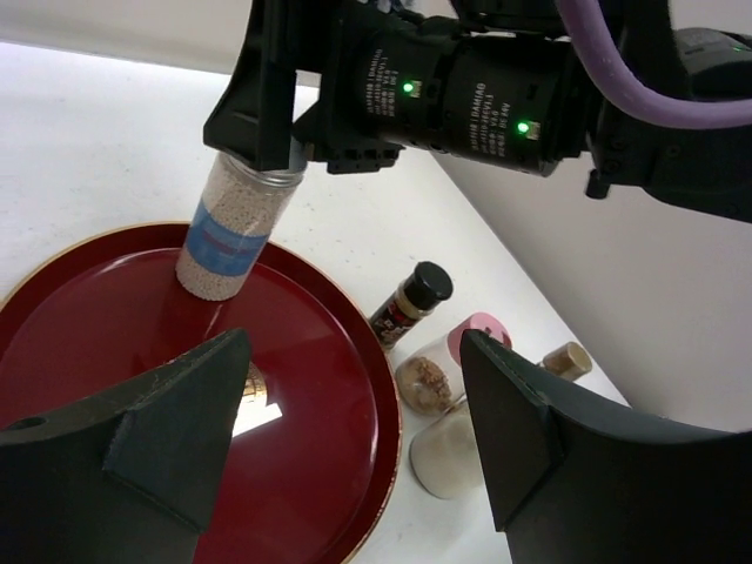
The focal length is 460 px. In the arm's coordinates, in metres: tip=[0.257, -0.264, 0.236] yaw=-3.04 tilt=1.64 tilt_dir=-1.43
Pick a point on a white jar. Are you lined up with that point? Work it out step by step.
White jar: pixel (444, 458)
Spot straight below the gripper: (183, 525)
Error right in the image: about 0.183 m
Error up in the image: about 0.069 m
Image right, in the arm's axes = (cos(yaw), sin(yaw)) = (cos(-3.04), sin(-3.04)) = (-0.995, -0.101)
Image up, in the arm's axes = (-sin(yaw), cos(yaw)) = (0.101, -0.995)
Move = error right * image right + error up * image up = 0.183 * (-0.995, -0.101) + 0.069 * (0.101, -0.995) = (-0.175, -0.087) m
Target = tip + move = (0.257, -0.264) + (-0.175, -0.087) = (0.082, -0.351) m
Length of the move = sqrt((-0.175)^2 + (-0.087)^2) = 0.195 m
Lined up (within 0.02 m)? 0.195 >= 0.02, so no
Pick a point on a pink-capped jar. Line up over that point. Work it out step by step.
Pink-capped jar: pixel (429, 378)
Spot straight below the gripper: (183, 525)
Error right in the image: about 0.176 m
Error up in the image: about 0.144 m
Image right, in the arm's axes = (cos(yaw), sin(yaw)) = (cos(-3.04), sin(-3.04)) = (-0.995, -0.101)
Image up, in the arm's axes = (-sin(yaw), cos(yaw)) = (0.101, -0.995)
Move = error right * image right + error up * image up = 0.176 * (-0.995, -0.101) + 0.144 * (0.101, -0.995) = (-0.161, -0.161) m
Target = tip + move = (0.257, -0.264) + (-0.161, -0.161) = (0.096, -0.425) m
Length of the move = sqrt((-0.161)^2 + (-0.161)^2) = 0.228 m
Lined up before the move (within 0.02 m)? 0.228 >= 0.02, so no
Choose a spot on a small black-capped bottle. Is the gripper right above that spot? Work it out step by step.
Small black-capped bottle: pixel (429, 287)
Spot straight below the gripper: (183, 525)
Error right in the image: about 0.132 m
Error up in the image: about 0.185 m
Image right, in the arm's axes = (cos(yaw), sin(yaw)) = (cos(-3.04), sin(-3.04)) = (-0.995, -0.101)
Image up, in the arm's axes = (-sin(yaw), cos(yaw)) = (0.101, -0.995)
Move = error right * image right + error up * image up = 0.132 * (-0.995, -0.101) + 0.185 * (0.101, -0.995) = (-0.113, -0.197) m
Target = tip + move = (0.257, -0.264) + (-0.113, -0.197) = (0.144, -0.461) m
Length of the move = sqrt((-0.113)^2 + (-0.197)^2) = 0.227 m
Lined up (within 0.02 m)? 0.227 >= 0.02, so no
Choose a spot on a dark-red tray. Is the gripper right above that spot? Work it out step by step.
Dark-red tray: pixel (102, 314)
Spot straight below the gripper: (183, 525)
Error right in the image: about -0.097 m
Error up in the image: about 0.131 m
Image right, in the arm's axes = (cos(yaw), sin(yaw)) = (cos(-3.04), sin(-3.04)) = (-0.995, -0.101)
Image up, in the arm's axes = (-sin(yaw), cos(yaw)) = (0.101, -0.995)
Move = error right * image right + error up * image up = -0.097 * (-0.995, -0.101) + 0.131 * (0.101, -0.995) = (0.110, -0.121) m
Target = tip + move = (0.257, -0.264) + (0.110, -0.121) = (0.367, -0.385) m
Length of the move = sqrt(0.110^2 + (-0.121)^2) = 0.164 m
Lined up (within 0.02 m)? 0.164 >= 0.02, so no
